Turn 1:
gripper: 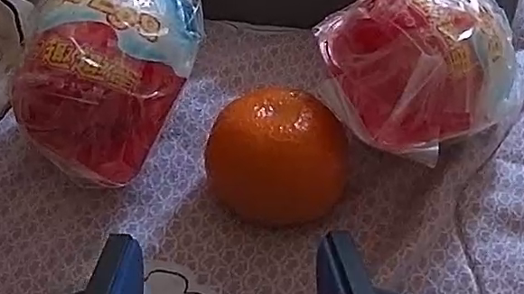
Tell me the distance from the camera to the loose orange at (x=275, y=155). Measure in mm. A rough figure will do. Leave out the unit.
143
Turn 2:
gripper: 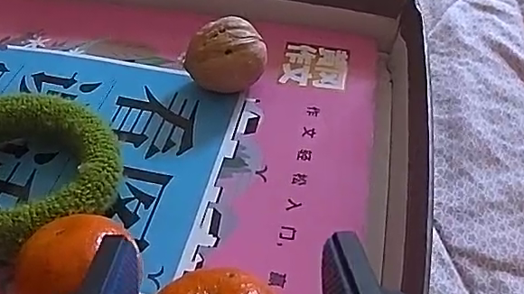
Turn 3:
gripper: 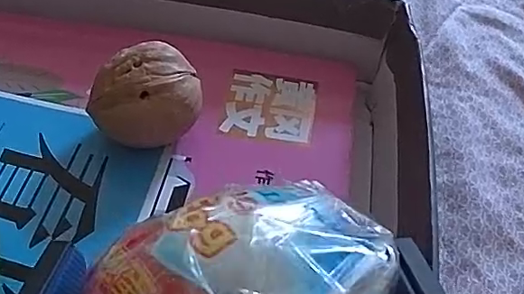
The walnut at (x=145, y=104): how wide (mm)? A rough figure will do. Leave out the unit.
34
